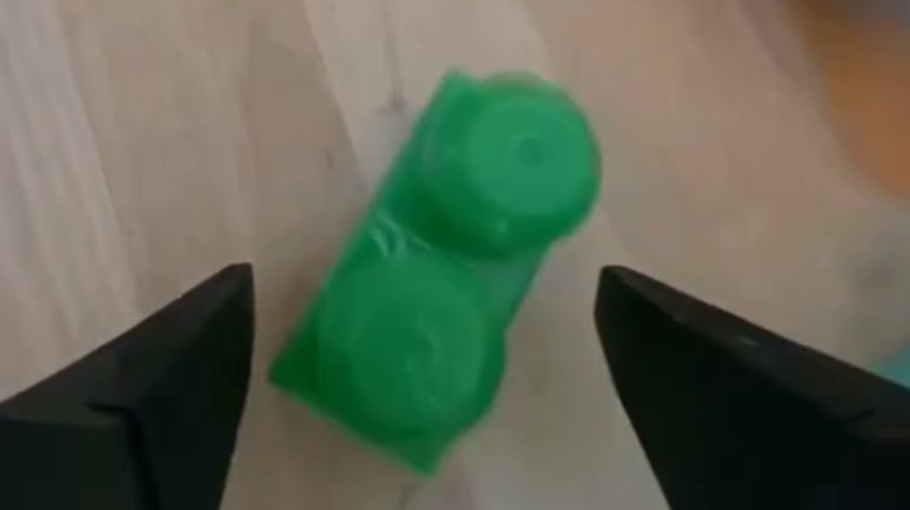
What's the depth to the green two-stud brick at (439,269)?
around 3.5 in
